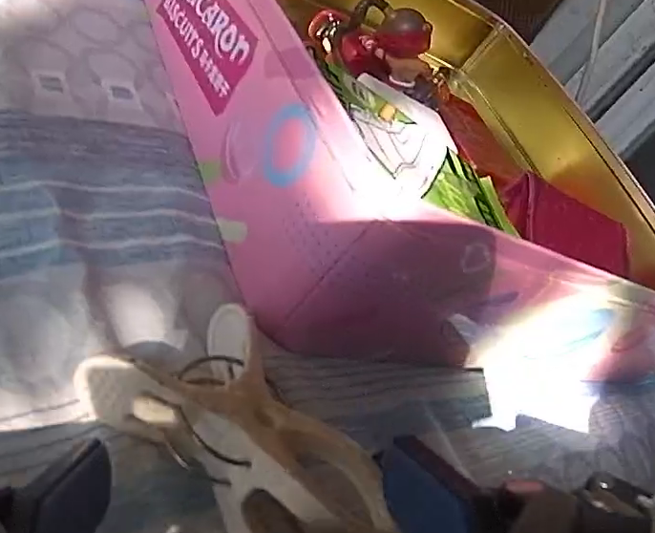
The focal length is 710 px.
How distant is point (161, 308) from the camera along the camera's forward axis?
0.214 meters

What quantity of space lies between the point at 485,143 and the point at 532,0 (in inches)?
10.74

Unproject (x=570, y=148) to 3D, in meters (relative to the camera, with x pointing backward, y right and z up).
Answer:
(-0.505, 0.182, 0.088)

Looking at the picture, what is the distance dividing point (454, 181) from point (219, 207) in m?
0.104

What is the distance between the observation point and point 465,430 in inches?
10.68

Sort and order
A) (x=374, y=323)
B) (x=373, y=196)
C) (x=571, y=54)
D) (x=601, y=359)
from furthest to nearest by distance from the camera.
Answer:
1. (x=571, y=54)
2. (x=601, y=359)
3. (x=374, y=323)
4. (x=373, y=196)

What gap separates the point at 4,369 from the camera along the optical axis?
0.166 meters

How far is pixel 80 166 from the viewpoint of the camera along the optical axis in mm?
235

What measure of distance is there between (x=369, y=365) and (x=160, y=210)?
0.310 ft

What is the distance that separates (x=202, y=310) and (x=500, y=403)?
0.477ft

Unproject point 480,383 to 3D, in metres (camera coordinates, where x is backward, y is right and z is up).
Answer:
(-0.300, 0.067, -0.050)

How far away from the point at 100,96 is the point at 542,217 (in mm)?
225

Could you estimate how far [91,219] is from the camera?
0.222m

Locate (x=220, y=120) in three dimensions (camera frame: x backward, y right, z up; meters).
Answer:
(-0.276, -0.042, 0.058)

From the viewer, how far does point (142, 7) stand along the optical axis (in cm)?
36.0

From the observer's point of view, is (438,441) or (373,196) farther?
(438,441)

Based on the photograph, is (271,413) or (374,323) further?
(374,323)

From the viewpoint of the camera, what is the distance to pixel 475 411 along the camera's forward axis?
0.284 m

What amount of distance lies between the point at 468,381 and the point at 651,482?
14.3 centimetres

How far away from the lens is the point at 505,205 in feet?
1.188

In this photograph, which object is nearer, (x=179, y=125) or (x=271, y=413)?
(x=271, y=413)

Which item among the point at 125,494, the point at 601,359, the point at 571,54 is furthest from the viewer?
the point at 571,54

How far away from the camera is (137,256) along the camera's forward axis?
22.4cm
